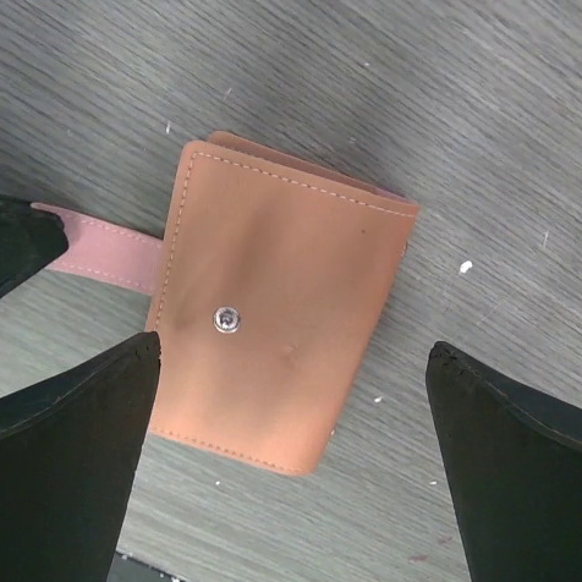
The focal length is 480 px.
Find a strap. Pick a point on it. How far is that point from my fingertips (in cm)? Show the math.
Where the fingertips would meet: pixel (289, 350), depth ~ 14.9 cm
Strap: pixel (108, 253), depth ~ 16.9 cm
Ahead = object depth - fingertip depth = 16.9 - 14.9 = 2.0 cm
Right of the fingertips ~ -6.5 cm
Down from the fingertips ~ -3.2 cm
Straight-line distance = sqrt(ahead**2 + right**2 + down**2) = sqrt(2.0**2 + (-6.5)**2 + (-3.2)**2) = 7.5 cm
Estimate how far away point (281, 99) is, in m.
0.154
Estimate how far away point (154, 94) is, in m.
0.153
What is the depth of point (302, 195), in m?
0.143
